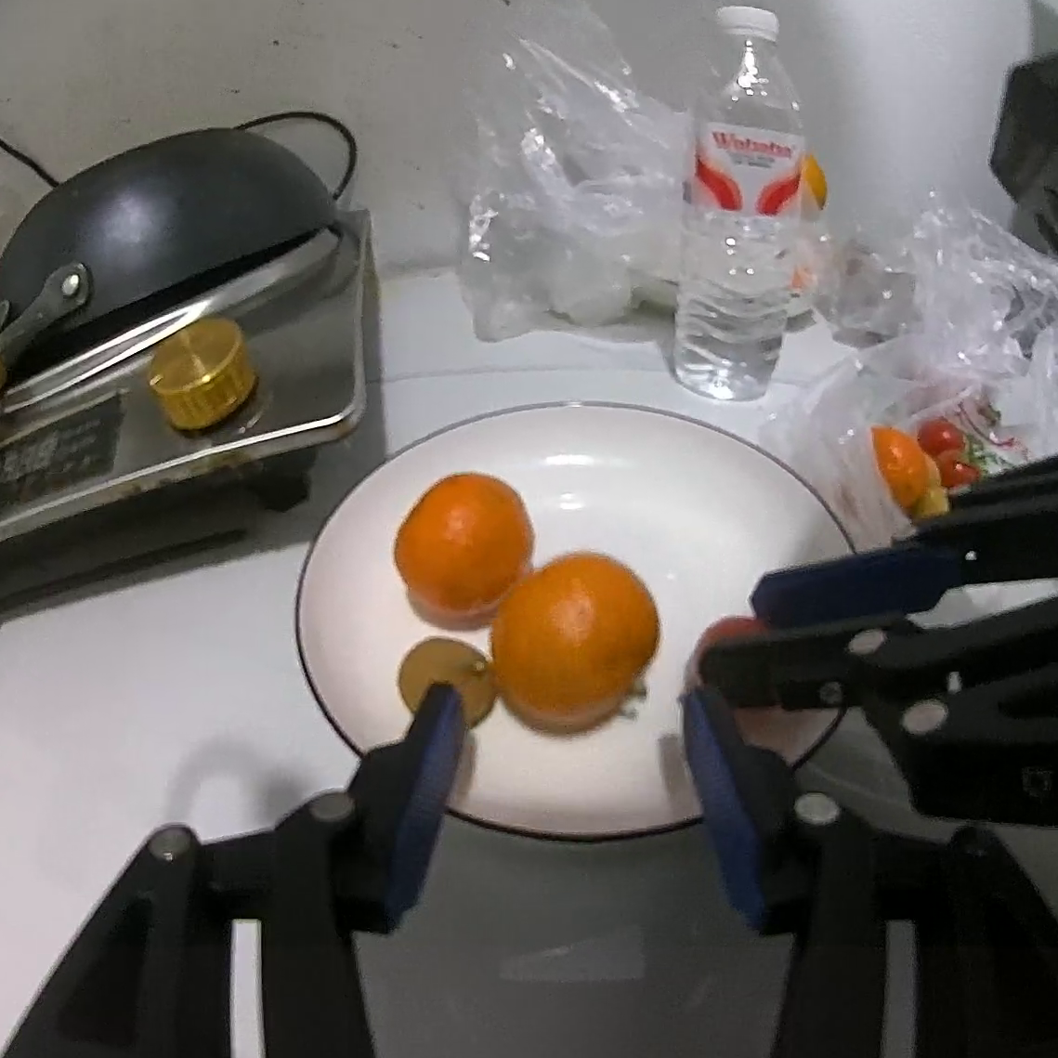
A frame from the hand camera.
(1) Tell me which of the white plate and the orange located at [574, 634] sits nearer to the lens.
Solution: The orange
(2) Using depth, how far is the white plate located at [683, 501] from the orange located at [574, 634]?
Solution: 10.9 cm
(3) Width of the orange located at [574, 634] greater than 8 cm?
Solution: No
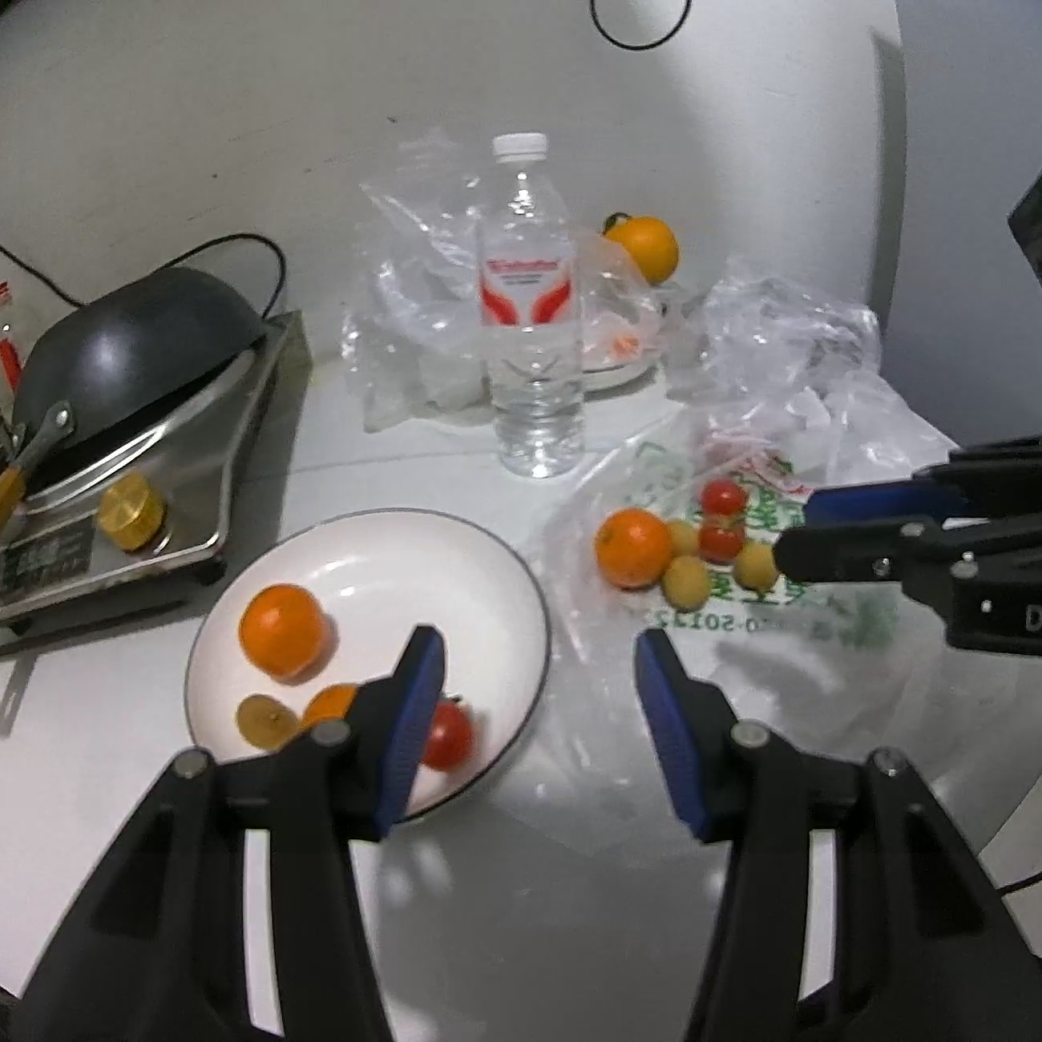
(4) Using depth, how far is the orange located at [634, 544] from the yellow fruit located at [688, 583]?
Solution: 3.3 cm
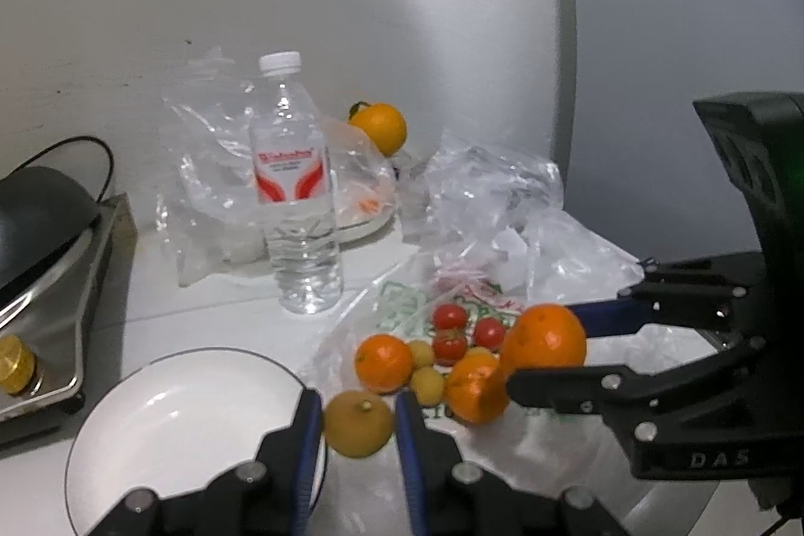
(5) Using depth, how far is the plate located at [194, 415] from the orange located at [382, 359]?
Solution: 13.9 cm
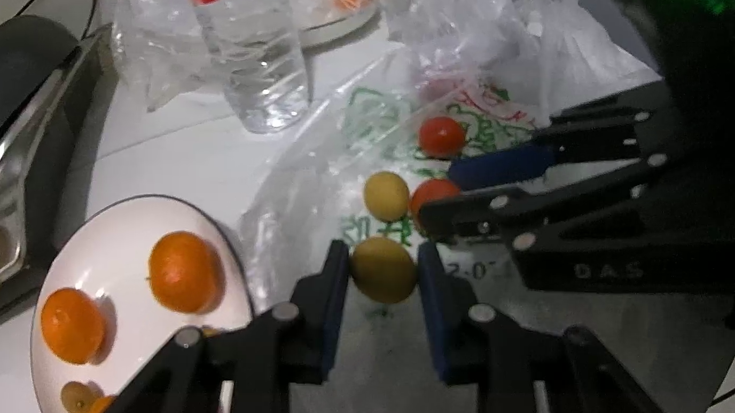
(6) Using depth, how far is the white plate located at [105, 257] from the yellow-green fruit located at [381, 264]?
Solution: 18.4 cm
